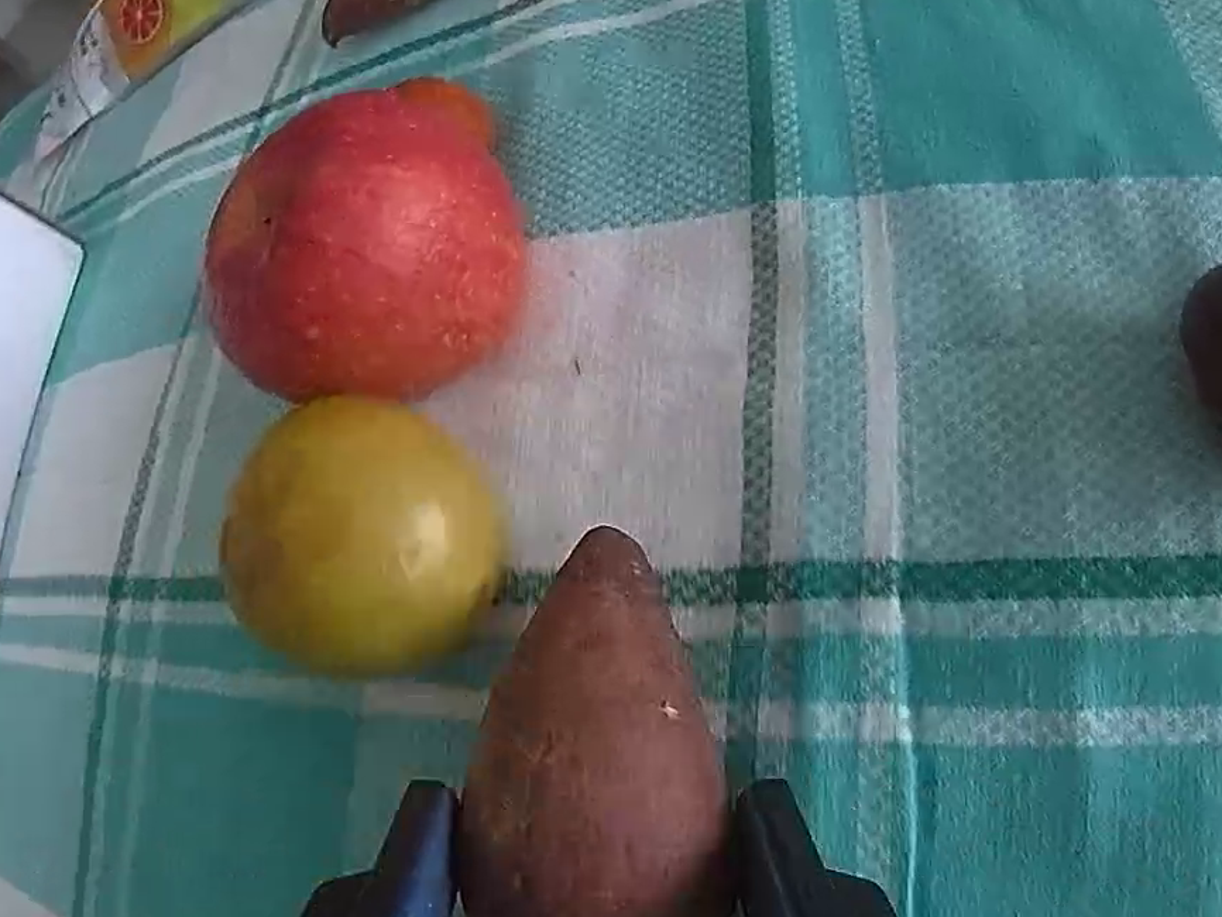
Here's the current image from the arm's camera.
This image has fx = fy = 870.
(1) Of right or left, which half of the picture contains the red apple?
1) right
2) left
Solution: 2)
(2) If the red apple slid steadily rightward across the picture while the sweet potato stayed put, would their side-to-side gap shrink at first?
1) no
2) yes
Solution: 2)
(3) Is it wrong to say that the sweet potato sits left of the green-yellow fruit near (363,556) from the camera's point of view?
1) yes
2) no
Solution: 1)
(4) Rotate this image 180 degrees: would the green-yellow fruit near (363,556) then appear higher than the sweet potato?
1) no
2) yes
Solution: 1)
